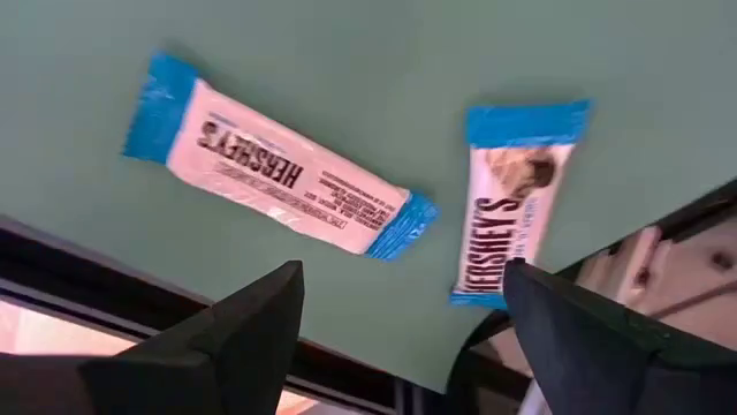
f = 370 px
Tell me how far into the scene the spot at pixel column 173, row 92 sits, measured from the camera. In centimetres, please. Approximately 10.6 centimetres.
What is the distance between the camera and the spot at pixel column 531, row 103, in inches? Approximately 4.4 inches.
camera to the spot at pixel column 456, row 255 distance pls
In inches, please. Approximately 6.3 inches.
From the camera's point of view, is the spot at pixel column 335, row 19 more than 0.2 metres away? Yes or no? No.
